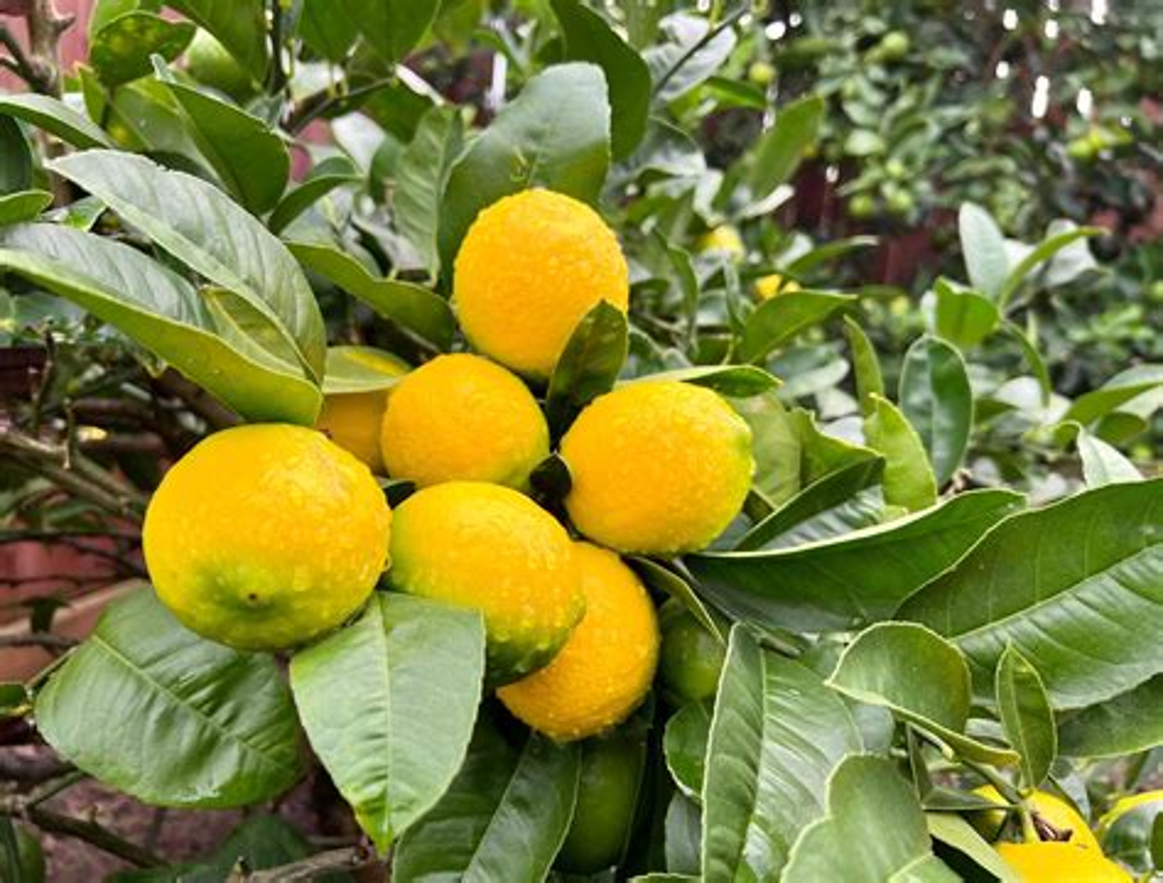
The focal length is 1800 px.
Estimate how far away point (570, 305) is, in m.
0.556
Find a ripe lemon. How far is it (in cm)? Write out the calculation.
Location: (266, 535)
Edges: (145, 560), (391, 513)
Size in pixels = sqrt((391 - 145)^2 + (560 - 513)^2) = 250 px
Real size ≈ 6.5 cm
Depth = focal length * real size / size in pixels = 1800 * 6.5 / 250 = 46.8 cm
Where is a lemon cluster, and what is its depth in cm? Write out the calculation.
Location: (469, 494)
Edges: (155, 577), (734, 415)
Size in pixels = sqrt((734 - 155)^2 + (577 - 415)^2) = 601 px
Real size ≈ 17.6 cm
Depth = focal length * real size / size in pixels = 1800 * 17.6 / 601 = 52.7 cm
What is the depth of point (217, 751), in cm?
50.5
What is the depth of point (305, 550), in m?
0.463
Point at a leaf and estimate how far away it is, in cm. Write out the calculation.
Location: (847, 567)
Edges: (715, 604), (1017, 506)
Size in pixels = sqrt((1017 - 715)^2 + (604 - 506)^2) = 318 px
Real size ≈ 9.6 cm
Depth = focal length * real size / size in pixels = 1800 * 9.6 / 318 = 54.3 cm
